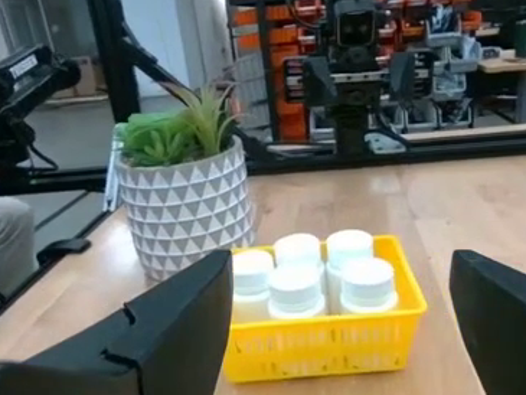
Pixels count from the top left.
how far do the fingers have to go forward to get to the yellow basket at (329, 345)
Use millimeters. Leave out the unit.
155
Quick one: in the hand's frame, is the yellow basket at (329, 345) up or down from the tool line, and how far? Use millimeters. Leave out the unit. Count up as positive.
-148
